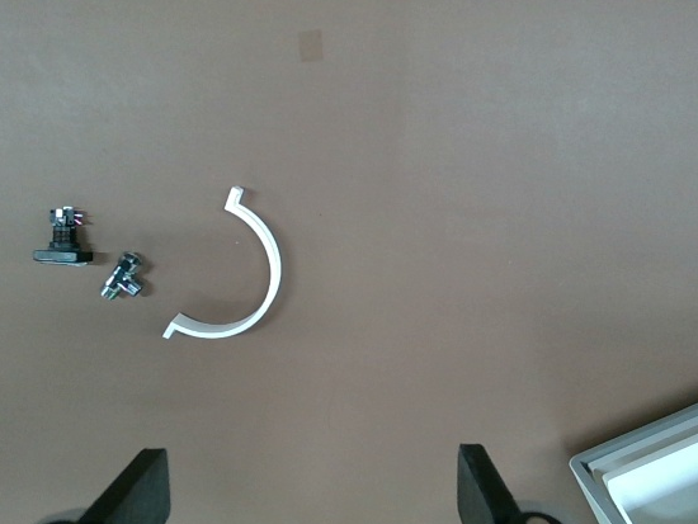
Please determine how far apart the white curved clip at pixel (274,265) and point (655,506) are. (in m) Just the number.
0.474

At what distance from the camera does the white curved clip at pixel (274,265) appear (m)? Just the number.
0.544

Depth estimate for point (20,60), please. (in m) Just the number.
0.521

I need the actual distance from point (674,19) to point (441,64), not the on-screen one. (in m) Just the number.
0.233

